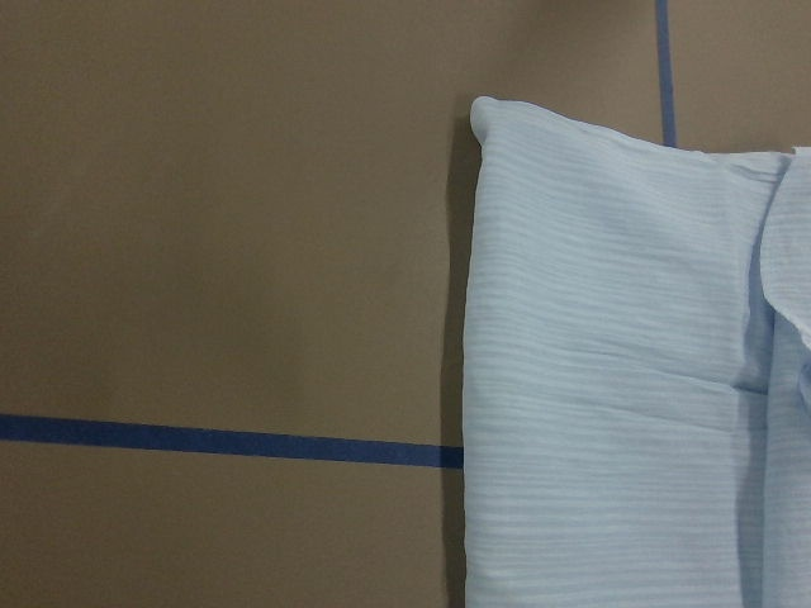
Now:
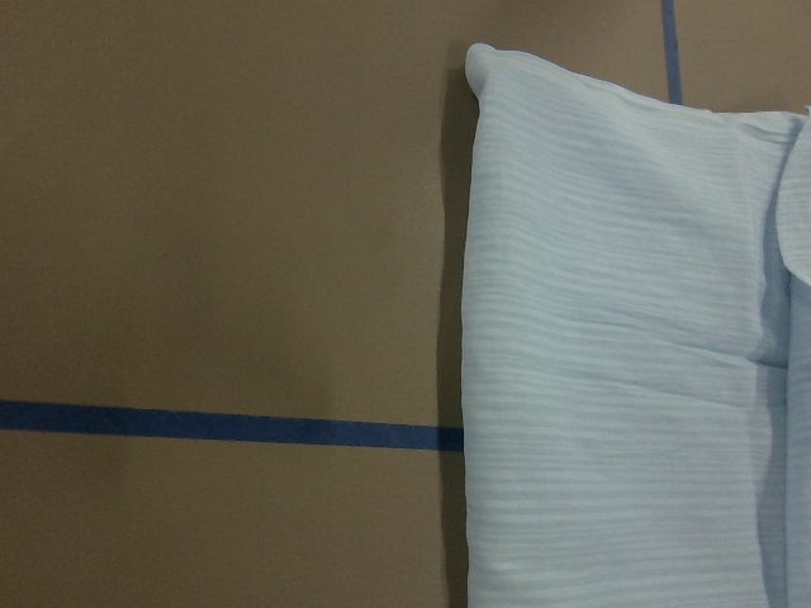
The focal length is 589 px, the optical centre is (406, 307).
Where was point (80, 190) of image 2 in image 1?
[128, 234]
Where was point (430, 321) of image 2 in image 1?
[434, 350]
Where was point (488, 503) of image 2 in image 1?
[483, 516]
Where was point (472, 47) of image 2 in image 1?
[476, 100]
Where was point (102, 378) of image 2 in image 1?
[145, 400]
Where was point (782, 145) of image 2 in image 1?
[770, 183]
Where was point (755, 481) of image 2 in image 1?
[737, 501]
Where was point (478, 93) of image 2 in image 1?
[481, 142]
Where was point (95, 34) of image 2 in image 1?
[142, 96]
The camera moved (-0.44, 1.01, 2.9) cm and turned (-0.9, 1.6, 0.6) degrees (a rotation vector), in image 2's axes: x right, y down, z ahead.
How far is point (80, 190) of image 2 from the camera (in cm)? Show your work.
Match in image 1: (128, 234)
Lens distortion: small
With the camera's turn undone = (128, 234) rotated by (0.9, -1.6, -0.6) degrees = (106, 227)
Disparity in y = 227 − 190 = 37 px
Pixels from centre = 227 − 307 = -80 px
Depth = (focal length × move down − pixels from centre × move ahead) / disparity = (589 × 1.01 − (-80) × 2.9) / 37 = (594.89 − (-232)) / 37 = 826.89 / 37 = 22.3 cm
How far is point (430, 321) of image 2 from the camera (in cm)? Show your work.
Match in image 1: (434, 350)
Lens distortion: small
With the camera's turn undone = (434, 350) rotated by (0.9, -1.6, -0.6) degrees = (418, 340)
Disparity in y = 340 − 321 = 19 px
Pixels from centre = 340 − 307 = 33 px
Depth = (focal length × move down − pixels from centre × move ahead) / disparity = (589 × 1.01 − 33 × 2.9) / 19 = (594.89 − 95.7) / 19 = 499.19 / 19 = 26.3 cm
